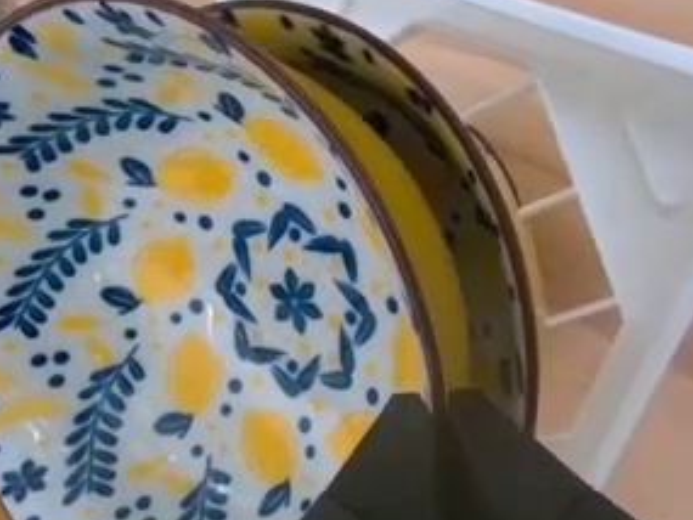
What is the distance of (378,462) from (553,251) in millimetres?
247

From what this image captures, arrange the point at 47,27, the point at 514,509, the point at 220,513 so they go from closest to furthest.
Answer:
the point at 514,509 < the point at 47,27 < the point at 220,513

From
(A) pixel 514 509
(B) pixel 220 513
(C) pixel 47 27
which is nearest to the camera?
(A) pixel 514 509

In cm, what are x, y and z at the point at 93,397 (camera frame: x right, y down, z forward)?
(-5.5, 3.0, 17.2)

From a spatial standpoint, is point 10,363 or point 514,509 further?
point 10,363

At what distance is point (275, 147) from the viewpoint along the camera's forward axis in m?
0.149

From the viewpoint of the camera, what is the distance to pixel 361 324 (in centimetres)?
14.8

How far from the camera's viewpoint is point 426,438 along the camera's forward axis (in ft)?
0.288

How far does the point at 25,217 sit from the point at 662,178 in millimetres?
130

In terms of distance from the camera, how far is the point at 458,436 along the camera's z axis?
0.089m

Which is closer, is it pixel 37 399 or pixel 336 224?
pixel 336 224

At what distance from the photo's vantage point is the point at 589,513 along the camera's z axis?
7.0 centimetres

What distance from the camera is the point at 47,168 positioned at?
0.536 ft

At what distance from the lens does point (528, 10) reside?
15.8 centimetres

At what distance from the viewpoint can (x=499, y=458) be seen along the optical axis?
8.2cm

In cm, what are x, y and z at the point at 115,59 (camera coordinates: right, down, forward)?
(-4.2, -3.6, 14.4)

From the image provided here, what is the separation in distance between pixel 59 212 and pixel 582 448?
12.2cm

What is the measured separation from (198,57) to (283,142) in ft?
0.071

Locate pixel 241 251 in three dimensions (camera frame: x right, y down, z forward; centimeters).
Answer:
(-2.2, -0.2, 16.4)

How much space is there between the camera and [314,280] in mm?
154

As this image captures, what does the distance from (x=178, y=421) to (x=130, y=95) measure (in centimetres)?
6.9

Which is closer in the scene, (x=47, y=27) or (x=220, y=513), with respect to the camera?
(x=47, y=27)

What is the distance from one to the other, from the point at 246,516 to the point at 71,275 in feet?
0.211
